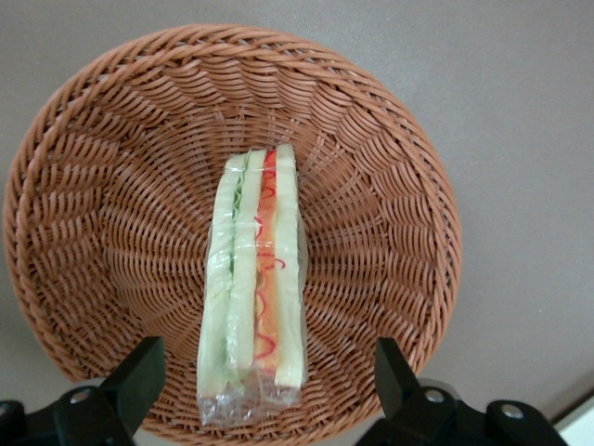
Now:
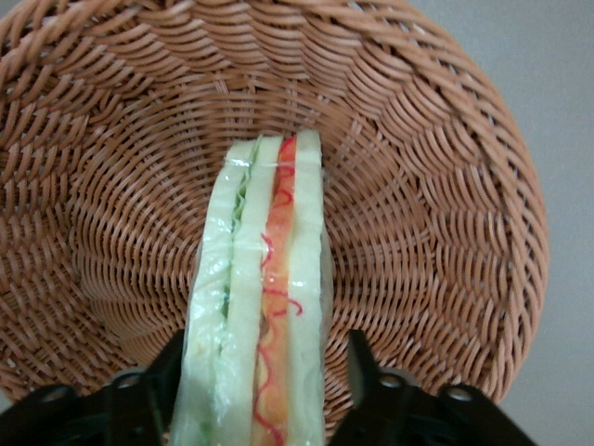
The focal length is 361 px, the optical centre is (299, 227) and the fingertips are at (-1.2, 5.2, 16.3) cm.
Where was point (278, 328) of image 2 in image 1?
[269, 277]
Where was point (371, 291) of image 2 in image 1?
[341, 266]
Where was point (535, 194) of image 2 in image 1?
[443, 180]
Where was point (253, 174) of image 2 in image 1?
[246, 177]
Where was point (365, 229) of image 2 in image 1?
[332, 216]
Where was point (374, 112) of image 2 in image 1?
[332, 129]
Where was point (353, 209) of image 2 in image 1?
[322, 202]
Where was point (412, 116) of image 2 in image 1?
[357, 130]
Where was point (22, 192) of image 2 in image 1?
[70, 202]
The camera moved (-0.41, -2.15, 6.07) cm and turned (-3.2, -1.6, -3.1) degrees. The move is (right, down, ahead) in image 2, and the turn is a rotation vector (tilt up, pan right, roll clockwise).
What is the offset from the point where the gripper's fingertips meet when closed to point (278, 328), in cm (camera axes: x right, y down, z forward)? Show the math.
In image 1: (269, 277)
Lens distortion: small
Without the rotation = (269, 277) rotated by (3.2, 1.6, 3.1) degrees = (277, 255)
Disparity in y = 255 − 328 = -73 px
Pixels from centre = 255 − 227 = 28 px
Depth = (focal length × move down − pixels from centre × move ahead) ÷ disparity = (361 × (-2.15) − 28 × 6.07) ÷ (-73) = (-776.15 − 169.96) ÷ (-73) = -946.11 ÷ (-73) = 13.0 cm
Right of the camera = (x − centre x) × depth ÷ focal length = (278 − 299) × 13.0 ÷ 361 = -0.8 cm
Down from the camera = (y − centre y) × depth ÷ focal length = (328 − 227) × 13.0 ÷ 361 = 3.6 cm
From the fingertips = (right, down, depth) − fingertips = (-0.8, 3.6, 13.0) − (-1.2, 5.2, 16.3) = (0.4, -1.6, -3.3) cm
Between the fingers? no
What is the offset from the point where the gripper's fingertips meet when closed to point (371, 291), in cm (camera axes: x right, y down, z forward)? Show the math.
In image 1: (341, 266)
Lens distortion: small
Without the rotation = (341, 266) rotated by (3.2, 1.6, 3.1) degrees = (349, 248)
Disparity in y = 248 − 291 = -43 px
Pixels from centre = 248 − 227 = 21 px
Depth = (focal length × move down − pixels from centre × move ahead) ÷ disparity = (361 × (-2.15) − 21 × 6.07) ÷ (-43) = (-776.15 − 127.47) ÷ (-43) = -903.62 ÷ (-43) = 21.0 cm
Right of the camera = (x − centre x) × depth ÷ focal length = (371 − 299) × 21.0 ÷ 361 = 4.2 cm
Down from the camera = (y − centre y) × depth ÷ focal length = (291 − 227) × 21.0 ÷ 361 = 3.7 cm
From the fingertips = (right, down, depth) − fingertips = (4.2, 3.7, 21.0) − (-1.2, 5.2, 16.3) = (5.4, -1.5, 4.7) cm
Between the fingers? no
